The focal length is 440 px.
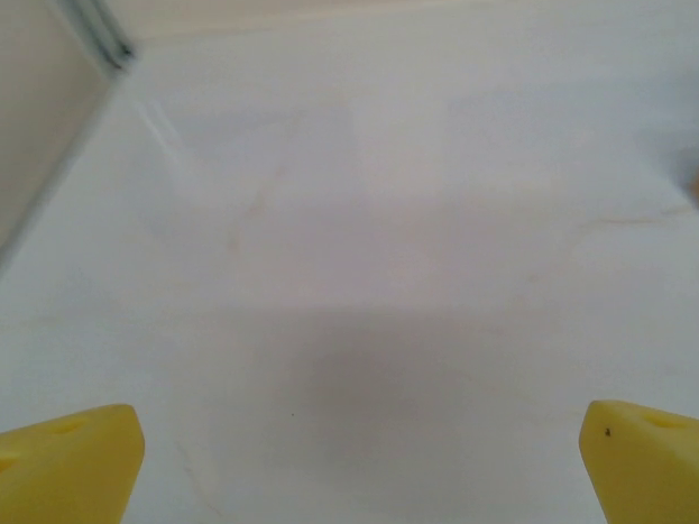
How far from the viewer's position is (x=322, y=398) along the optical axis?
228 mm

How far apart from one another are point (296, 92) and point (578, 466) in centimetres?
35.3

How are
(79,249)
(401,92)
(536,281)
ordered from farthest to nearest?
(401,92), (79,249), (536,281)

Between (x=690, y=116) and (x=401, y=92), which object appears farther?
(x=401, y=92)

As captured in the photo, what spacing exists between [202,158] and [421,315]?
23.4 centimetres

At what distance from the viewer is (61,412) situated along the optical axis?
25.2 centimetres

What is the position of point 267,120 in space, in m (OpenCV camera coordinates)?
(-0.071, -0.122, 0.381)

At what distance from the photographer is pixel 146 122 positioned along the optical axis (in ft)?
1.370

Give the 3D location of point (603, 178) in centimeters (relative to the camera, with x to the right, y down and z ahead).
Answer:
(16.1, -5.3, 27.6)

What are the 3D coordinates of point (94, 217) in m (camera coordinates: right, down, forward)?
(-0.202, -0.036, 0.349)

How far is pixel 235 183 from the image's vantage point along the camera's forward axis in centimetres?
34.1

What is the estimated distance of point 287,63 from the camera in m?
0.431

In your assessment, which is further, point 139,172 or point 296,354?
point 139,172

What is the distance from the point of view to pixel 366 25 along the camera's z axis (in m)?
0.448

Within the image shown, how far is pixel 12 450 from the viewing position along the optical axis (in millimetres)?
72

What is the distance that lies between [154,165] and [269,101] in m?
0.116

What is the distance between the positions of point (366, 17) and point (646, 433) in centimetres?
48.1

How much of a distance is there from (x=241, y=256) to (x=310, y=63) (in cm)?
23.0

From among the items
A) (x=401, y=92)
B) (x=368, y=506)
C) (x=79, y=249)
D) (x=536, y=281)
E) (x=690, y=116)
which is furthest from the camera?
(x=401, y=92)

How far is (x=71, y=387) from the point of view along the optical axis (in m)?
0.261

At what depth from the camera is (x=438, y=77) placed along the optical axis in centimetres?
37.1

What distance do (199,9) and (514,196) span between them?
0.429 m

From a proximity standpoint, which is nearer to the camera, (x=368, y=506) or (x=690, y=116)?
(x=368, y=506)
